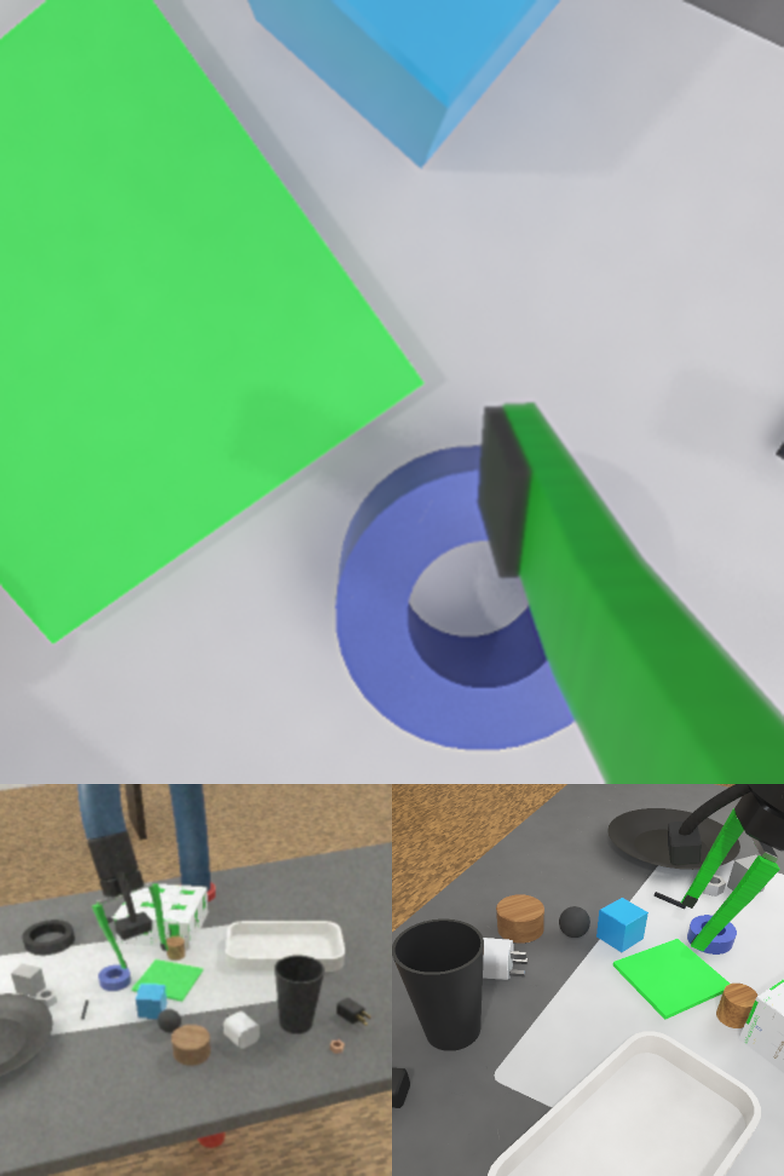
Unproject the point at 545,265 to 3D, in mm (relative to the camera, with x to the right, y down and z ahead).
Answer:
(33, -27, 129)

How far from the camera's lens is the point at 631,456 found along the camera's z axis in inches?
5.40

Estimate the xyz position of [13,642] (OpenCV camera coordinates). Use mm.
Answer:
(-89, 59, 138)

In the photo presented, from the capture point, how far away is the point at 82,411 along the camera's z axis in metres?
0.12

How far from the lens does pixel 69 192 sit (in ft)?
0.38

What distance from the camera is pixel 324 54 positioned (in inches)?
4.06

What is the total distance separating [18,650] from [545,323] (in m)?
0.14

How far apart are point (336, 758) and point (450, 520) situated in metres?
0.07

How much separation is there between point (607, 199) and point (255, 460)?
0.302 ft

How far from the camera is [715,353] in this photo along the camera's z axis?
0.440 feet

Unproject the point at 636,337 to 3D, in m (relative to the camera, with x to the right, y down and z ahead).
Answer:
(0.053, -0.012, 0.133)

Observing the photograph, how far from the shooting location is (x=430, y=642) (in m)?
0.13

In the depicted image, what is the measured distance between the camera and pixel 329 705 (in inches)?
5.68

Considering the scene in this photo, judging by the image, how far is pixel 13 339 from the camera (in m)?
0.12

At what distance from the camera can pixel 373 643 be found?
121mm
